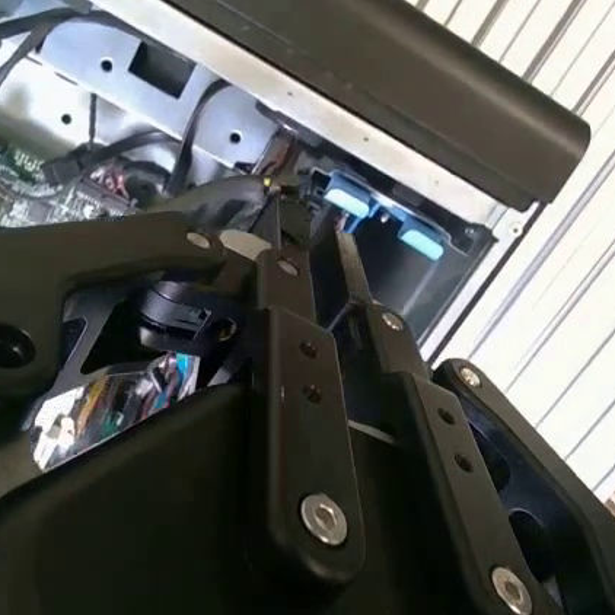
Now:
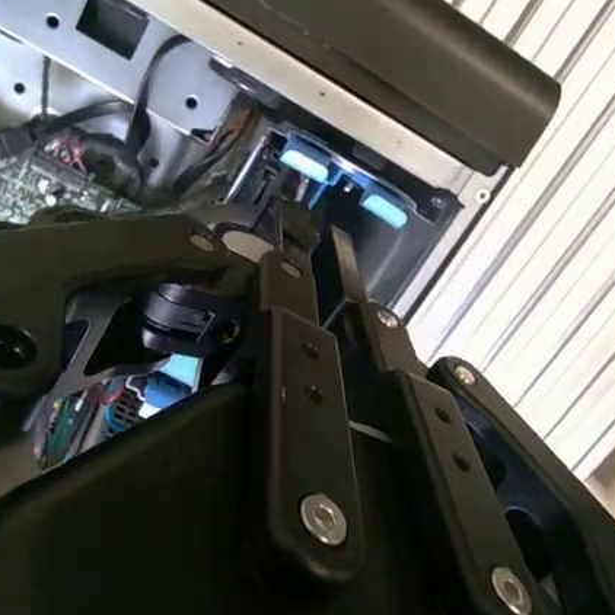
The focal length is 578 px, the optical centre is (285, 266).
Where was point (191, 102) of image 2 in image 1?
[235, 137]
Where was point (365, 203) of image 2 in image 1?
[403, 236]
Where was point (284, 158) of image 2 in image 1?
[328, 196]
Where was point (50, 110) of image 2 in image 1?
[96, 139]
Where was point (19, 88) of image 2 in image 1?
[66, 118]
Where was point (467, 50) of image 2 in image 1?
[500, 96]
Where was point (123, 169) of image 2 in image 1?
[163, 194]
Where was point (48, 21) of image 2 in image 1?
[103, 64]
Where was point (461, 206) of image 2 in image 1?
[495, 239]
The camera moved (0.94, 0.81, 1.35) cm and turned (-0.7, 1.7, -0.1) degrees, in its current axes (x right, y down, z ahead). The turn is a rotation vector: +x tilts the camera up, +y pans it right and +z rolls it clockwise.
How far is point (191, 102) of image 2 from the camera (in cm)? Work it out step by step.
Match in image 1: (235, 137)
Lens distortion: small
With the camera's turn undone = (235, 137) rotated by (0.7, -1.7, 0.1) degrees = (218, 129)
Parallax in x = 218 − 191 = 27 px
Pixels from centre = 218 − 285 = -67 px
Depth = (focal length × move right − pixels from centre × move ahead) / parallax = (578 × 0.94 − (-67) × 1.35) / 27 = (543.32 − (-90.45)) / 27 = 633.77 / 27 = 23.5 cm
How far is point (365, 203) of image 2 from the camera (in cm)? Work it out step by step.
Match in image 1: (403, 236)
Lens distortion: small
With the camera's turn undone = (403, 236) rotated by (0.7, -1.7, 0.1) degrees = (385, 229)
Parallax in y = 229 − 203 = 26 px
Pixels from centre = 229 − 266 = -37 px
Depth = (focal length × move down − pixels from centre × move ahead) / parallax = (578 × 0.81 − (-37) × 1.35) / 26 = (468.18 − (-49.95)) / 26 = 518.13 / 26 = 19.9 cm
